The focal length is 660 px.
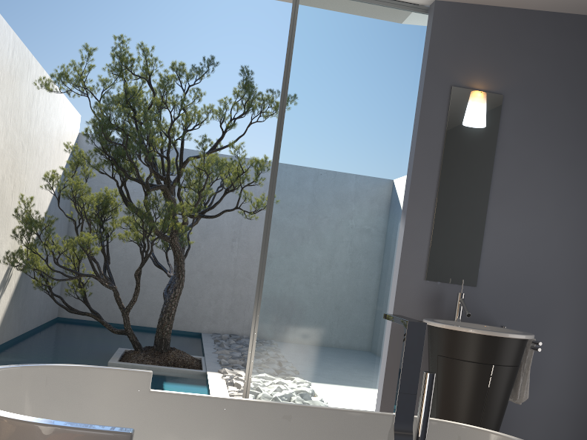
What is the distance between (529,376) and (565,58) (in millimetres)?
2120

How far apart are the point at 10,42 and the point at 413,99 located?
12.5ft

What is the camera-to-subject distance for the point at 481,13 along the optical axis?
14.6 ft

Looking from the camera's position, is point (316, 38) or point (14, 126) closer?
point (316, 38)

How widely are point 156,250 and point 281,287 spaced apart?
235 inches

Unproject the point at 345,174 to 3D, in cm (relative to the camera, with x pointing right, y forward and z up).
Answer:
(34, 438, 30)

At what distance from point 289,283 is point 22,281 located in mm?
4315

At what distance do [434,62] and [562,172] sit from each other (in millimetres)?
1136

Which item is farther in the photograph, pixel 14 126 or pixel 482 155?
pixel 14 126

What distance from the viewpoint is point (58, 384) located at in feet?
7.80

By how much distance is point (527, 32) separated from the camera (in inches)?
177

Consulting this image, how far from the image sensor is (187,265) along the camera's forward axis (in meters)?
9.96

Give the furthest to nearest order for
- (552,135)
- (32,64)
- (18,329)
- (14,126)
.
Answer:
(18,329) → (32,64) → (14,126) → (552,135)

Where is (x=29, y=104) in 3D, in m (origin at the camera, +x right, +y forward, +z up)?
(-2.74, 6.91, 1.19)

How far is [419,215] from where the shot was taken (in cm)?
432

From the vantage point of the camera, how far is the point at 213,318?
32.7ft

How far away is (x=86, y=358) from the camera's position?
6.79m

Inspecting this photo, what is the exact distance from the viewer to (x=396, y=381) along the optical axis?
4243 millimetres

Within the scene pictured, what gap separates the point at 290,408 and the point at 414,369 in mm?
970

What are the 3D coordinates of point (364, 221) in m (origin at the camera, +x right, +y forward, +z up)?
(0.47, 4.38, -0.01)

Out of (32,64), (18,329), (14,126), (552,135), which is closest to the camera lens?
(552,135)

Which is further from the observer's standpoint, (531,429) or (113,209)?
(113,209)

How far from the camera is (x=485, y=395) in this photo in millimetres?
3653
